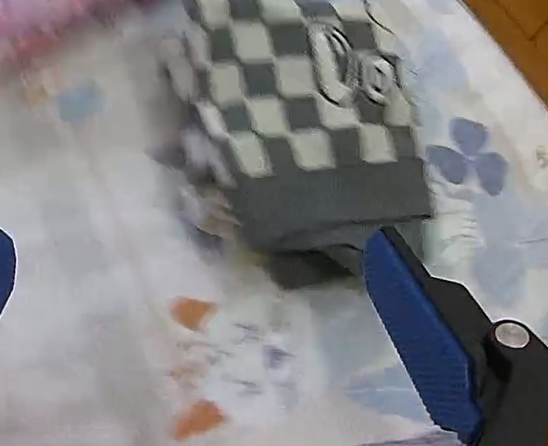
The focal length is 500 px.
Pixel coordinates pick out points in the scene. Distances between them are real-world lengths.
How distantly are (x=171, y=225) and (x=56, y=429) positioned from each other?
28.0 centimetres

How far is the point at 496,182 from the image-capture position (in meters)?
0.80

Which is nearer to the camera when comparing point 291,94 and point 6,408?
point 6,408

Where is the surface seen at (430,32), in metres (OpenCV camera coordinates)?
(0.315, -0.349, 0.893)

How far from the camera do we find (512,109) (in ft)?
2.87

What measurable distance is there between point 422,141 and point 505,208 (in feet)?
0.61

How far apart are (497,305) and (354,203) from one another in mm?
311

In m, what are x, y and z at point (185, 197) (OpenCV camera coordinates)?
(-0.108, -0.031, 0.615)

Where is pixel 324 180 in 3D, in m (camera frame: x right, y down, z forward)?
(0.060, -0.049, 0.595)

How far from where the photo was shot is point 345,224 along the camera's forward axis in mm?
592

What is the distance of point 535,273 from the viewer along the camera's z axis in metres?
0.76

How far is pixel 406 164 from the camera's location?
0.64 metres

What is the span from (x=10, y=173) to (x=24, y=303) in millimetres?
166

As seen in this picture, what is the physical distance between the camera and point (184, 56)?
640 millimetres

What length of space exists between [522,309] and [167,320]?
534 mm

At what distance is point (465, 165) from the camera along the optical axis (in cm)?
78.9

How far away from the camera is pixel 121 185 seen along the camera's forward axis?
60.0cm

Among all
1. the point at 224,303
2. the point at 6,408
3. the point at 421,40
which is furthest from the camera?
the point at 421,40

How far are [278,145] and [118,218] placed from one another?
20.9 cm

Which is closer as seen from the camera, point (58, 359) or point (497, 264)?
point (58, 359)

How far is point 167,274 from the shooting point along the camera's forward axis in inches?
22.82

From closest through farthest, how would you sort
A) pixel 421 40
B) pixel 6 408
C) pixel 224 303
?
1. pixel 6 408
2. pixel 224 303
3. pixel 421 40

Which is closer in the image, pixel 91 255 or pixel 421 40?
pixel 91 255
